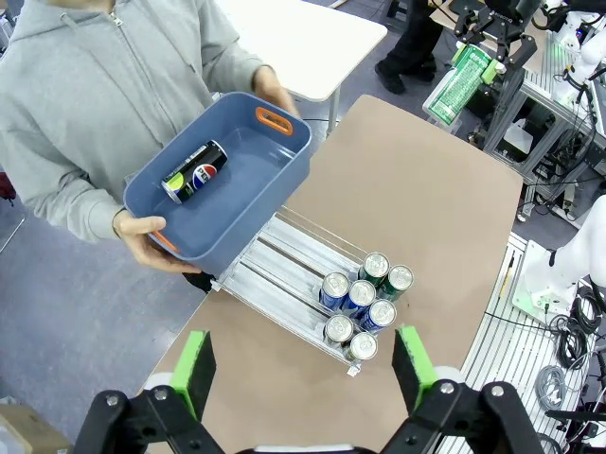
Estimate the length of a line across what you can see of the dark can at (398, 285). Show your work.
True size ~ 4.5 cm
Opposite edges: (386, 278), (406, 290)
Size in the image = sqrt((406 - 386)**2 + (290 - 278)**2) = 23 px
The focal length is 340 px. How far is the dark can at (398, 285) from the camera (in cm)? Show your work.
Distance = focal length * true size / size in the image = 340 * 4.5 / 23 = 66.5 cm
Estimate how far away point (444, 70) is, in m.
2.441
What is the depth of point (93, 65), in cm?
42.0
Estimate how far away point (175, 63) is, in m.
0.550
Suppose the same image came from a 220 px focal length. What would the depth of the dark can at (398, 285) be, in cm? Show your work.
Distance = focal length * true size / size in the image = 220 * 4.5 / 23 = 43.0 cm
